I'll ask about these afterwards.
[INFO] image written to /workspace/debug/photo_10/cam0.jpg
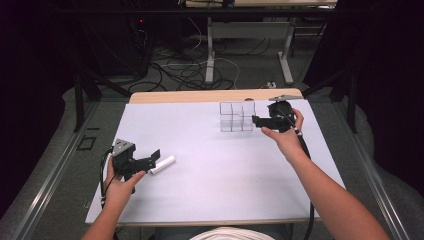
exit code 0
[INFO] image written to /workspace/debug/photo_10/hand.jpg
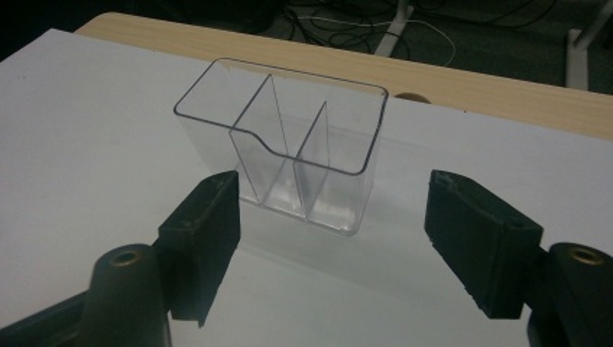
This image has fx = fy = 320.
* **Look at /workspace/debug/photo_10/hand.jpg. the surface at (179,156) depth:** 31 cm
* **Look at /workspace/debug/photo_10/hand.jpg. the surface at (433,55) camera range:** 135 cm
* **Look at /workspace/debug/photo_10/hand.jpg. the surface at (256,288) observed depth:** 23 cm
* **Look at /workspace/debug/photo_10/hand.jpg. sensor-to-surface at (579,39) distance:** 123 cm
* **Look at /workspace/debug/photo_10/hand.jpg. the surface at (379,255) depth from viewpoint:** 24 cm
